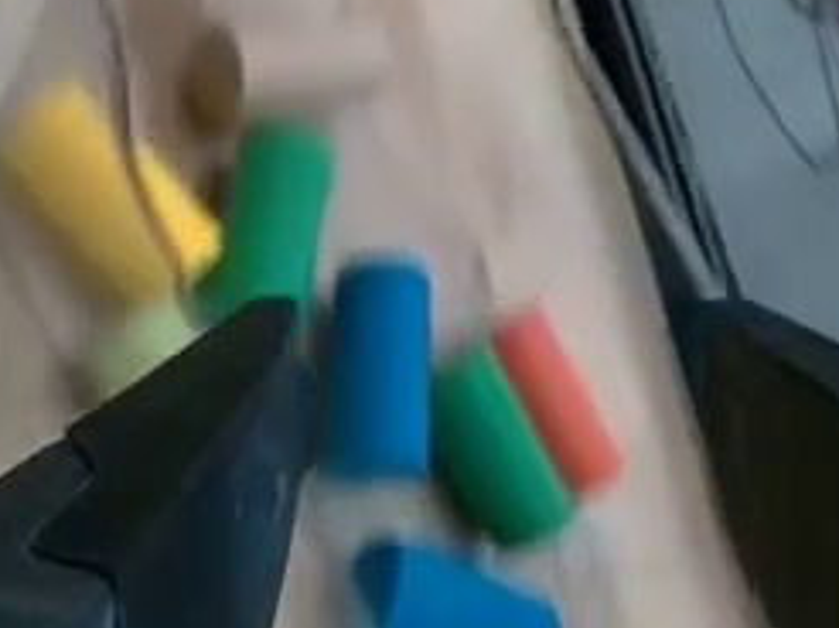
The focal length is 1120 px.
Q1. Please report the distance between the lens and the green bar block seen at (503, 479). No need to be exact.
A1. Its depth is about 34cm.

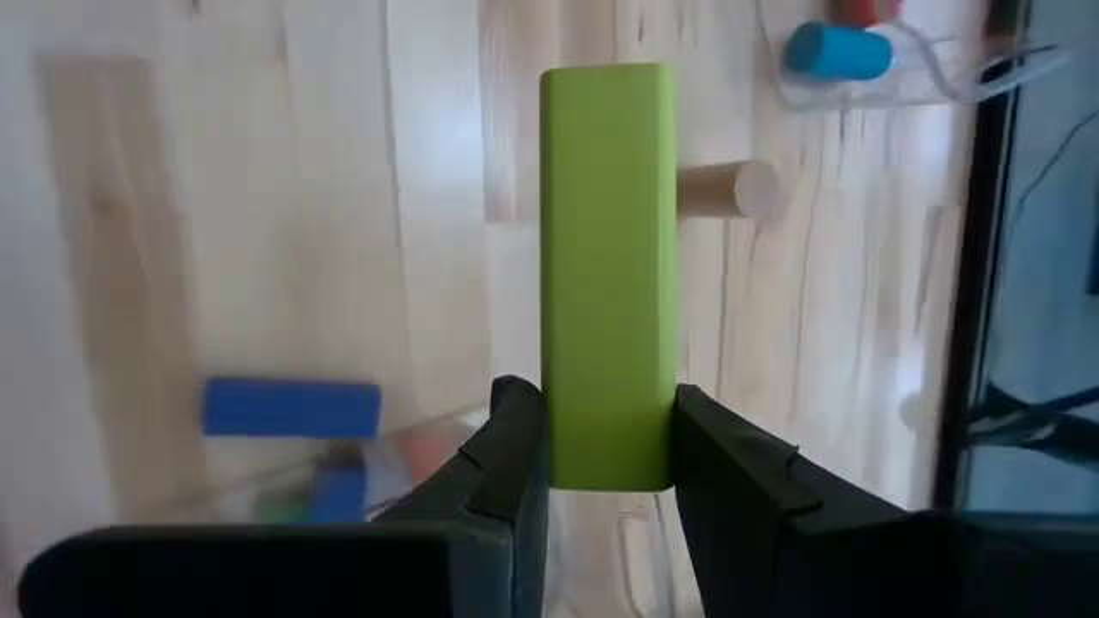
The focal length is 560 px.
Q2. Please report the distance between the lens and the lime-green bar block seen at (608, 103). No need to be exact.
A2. Its depth is about 9cm.

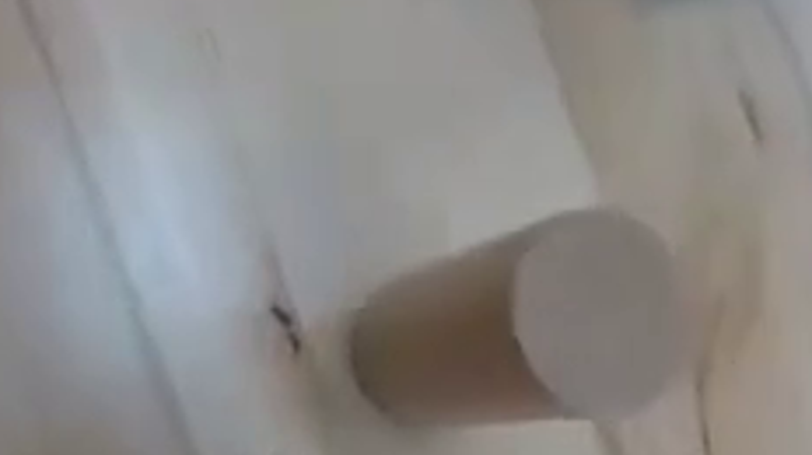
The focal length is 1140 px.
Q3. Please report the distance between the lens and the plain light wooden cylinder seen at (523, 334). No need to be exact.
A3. Its depth is about 16cm.

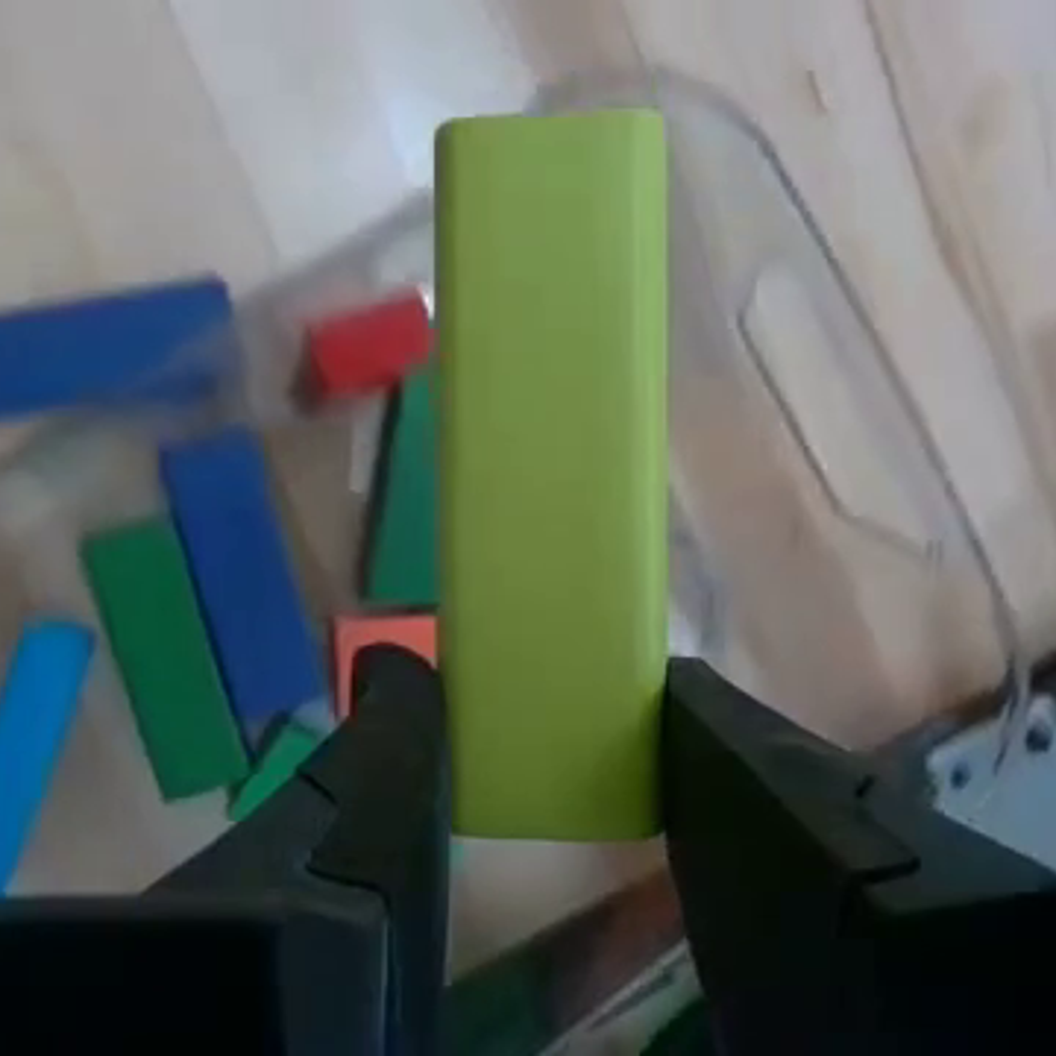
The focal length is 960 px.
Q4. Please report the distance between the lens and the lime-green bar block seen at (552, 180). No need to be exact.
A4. Its depth is about 9cm.

